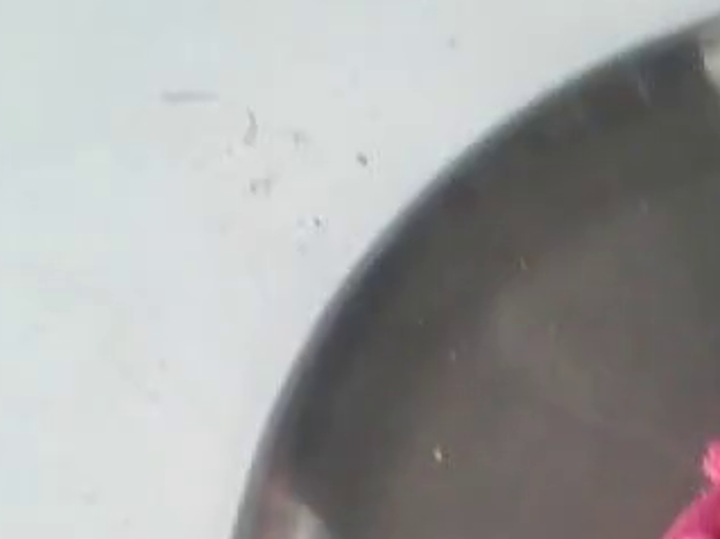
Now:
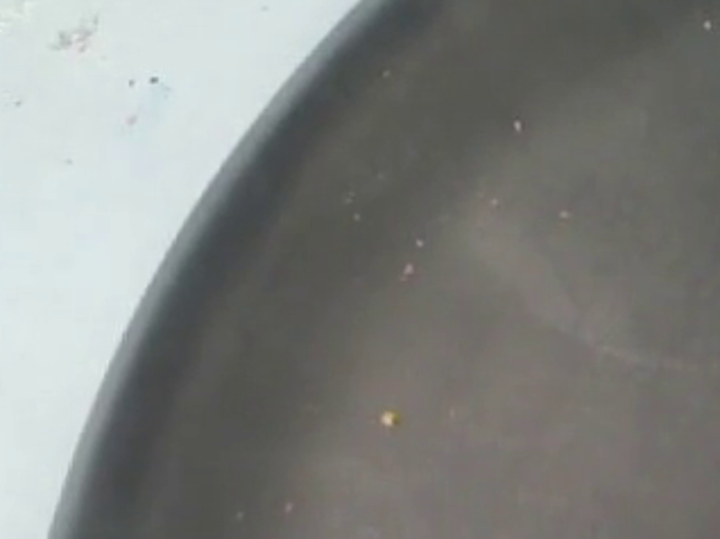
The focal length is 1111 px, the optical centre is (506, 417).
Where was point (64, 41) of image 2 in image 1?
[253, 188]
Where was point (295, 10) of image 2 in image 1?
[416, 181]
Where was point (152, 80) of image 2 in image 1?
[316, 221]
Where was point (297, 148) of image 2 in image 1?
[423, 283]
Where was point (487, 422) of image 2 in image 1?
[540, 467]
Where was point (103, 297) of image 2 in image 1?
[283, 369]
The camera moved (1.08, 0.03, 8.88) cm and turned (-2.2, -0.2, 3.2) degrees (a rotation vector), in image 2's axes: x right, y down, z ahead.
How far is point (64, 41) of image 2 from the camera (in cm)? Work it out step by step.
Same point in image 1: (253, 188)
Lens distortion: small
Without the rotation = (253, 188) rotated by (2.2, 0.2, -3.2) degrees = (241, 158)
Shift in x = 241 - 64 = 177 px
Pixels from centre = 241 - 506 = -265 px
Depth = (focal length * move right - pixels from centre * move ahead) / shift = (1111 * 1.08 - (-265) * 8.88) / 177 = (1199.88 - (-2353.2)) / 177 = 3553.08 / 177 = 20.1 cm
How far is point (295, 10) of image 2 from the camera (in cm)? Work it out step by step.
Same point in image 1: (416, 181)
Lens distortion: small
Without the rotation = (416, 181) rotated by (2.2, 0.2, -3.2) degrees = (405, 141)
Shift in y = 141 - 10 = 131 px
Pixels from centre = 141 - 417 = -276 px
Depth = (focal length * move down - pixels from centre * move ahead) / shift = (1111 * 0.03 - (-276) * 8.88) / 131 = (33.33 - (-2450.88)) / 131 = 2484.21 / 131 = 19.0 cm
